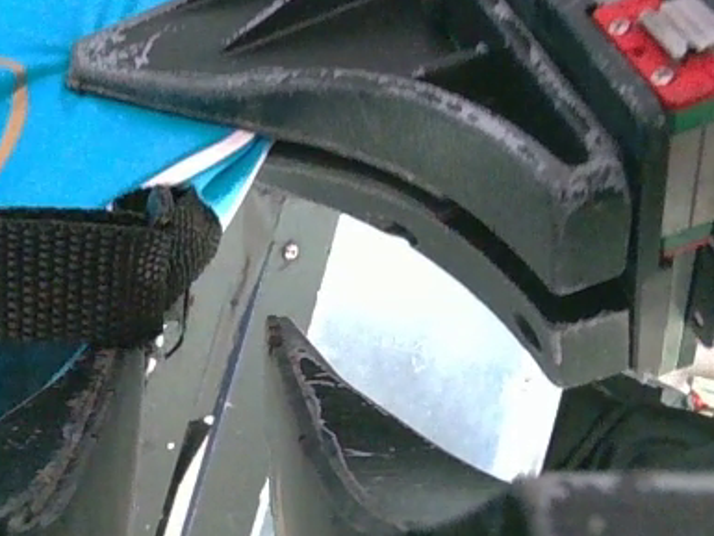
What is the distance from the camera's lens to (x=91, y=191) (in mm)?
148

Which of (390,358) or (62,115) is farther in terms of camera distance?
(390,358)

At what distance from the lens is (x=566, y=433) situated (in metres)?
1.03

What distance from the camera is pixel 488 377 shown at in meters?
0.73

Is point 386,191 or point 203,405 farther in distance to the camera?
point 203,405

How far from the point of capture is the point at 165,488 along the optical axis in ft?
1.39

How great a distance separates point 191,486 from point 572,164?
374mm

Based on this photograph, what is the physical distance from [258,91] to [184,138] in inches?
0.83

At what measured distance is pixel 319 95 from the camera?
13.7 cm

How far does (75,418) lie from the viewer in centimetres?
9.1

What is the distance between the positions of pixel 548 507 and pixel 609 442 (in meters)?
1.07

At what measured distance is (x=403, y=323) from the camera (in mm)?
597

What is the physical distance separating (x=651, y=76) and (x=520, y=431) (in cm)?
74.5

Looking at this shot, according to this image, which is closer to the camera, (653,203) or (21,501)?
(21,501)

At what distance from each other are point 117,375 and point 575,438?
39.21 inches

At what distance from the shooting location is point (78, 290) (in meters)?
0.12

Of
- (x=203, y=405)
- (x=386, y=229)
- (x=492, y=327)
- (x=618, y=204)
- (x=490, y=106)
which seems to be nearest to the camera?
(x=618, y=204)

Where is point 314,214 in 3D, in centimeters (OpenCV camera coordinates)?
(-2.7, -3.2, 47.9)

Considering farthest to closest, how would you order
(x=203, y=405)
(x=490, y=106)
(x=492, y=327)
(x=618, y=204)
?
1. (x=492, y=327)
2. (x=203, y=405)
3. (x=490, y=106)
4. (x=618, y=204)

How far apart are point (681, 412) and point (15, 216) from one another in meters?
1.09

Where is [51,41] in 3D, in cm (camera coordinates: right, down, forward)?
(-6.9, -5.2, 17.0)

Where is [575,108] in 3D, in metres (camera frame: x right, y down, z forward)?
(0.027, -0.021, 0.108)

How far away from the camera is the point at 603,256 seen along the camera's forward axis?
11.2cm
